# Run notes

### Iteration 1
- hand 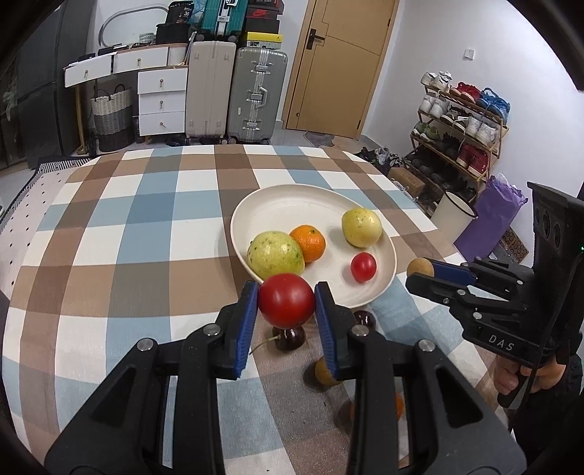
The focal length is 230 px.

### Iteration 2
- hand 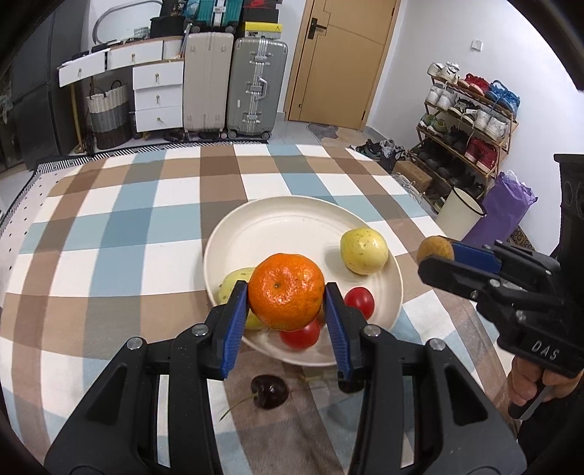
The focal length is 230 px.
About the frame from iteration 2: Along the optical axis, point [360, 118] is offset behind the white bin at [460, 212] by 1.67 m.
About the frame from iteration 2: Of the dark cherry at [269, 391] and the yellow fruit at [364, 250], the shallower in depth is the dark cherry.
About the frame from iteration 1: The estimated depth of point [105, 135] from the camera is 1.40 m.
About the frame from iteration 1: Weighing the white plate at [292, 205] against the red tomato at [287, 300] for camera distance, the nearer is the red tomato.
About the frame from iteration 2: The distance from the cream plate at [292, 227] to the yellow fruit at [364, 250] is 0.10 m.
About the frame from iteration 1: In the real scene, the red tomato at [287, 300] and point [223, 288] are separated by 0.14 m, point to point.
